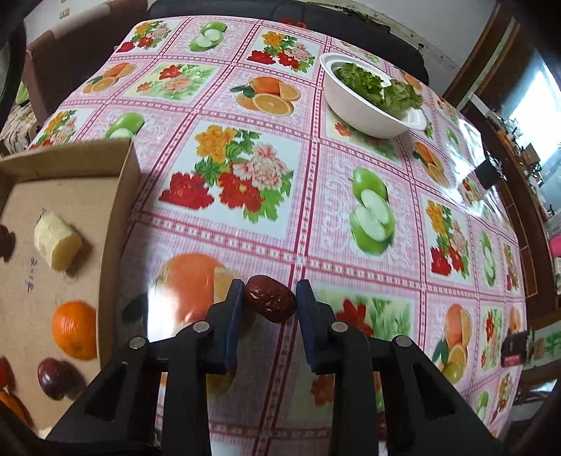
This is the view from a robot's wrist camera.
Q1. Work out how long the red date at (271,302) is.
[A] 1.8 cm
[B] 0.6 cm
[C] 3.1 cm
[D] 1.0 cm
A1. [C]

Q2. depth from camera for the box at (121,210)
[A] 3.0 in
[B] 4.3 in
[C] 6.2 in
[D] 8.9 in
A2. [B]

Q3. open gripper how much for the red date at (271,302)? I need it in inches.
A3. 0.8 in

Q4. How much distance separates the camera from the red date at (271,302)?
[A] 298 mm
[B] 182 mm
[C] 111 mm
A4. [C]

